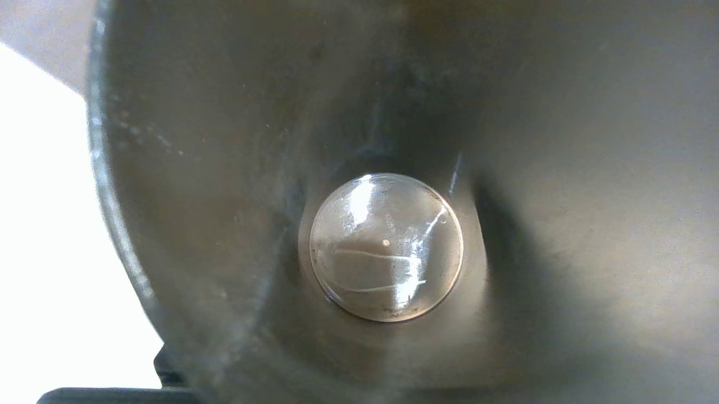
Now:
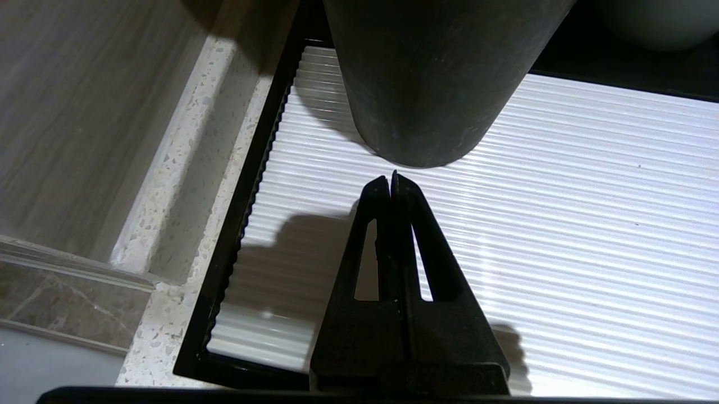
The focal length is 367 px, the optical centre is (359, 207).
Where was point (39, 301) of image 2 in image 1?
out of view
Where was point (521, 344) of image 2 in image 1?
out of view
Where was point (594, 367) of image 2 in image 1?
out of view
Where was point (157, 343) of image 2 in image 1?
out of view
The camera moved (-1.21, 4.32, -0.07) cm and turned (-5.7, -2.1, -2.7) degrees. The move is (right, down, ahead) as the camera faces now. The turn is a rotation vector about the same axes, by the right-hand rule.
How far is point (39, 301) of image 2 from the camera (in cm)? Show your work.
Match in image 1: out of view, so can't triangulate
Depth ≈ 45.5 cm
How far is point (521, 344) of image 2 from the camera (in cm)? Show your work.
Match in image 1: out of view, so can't triangulate
Depth ≈ 13.1 cm
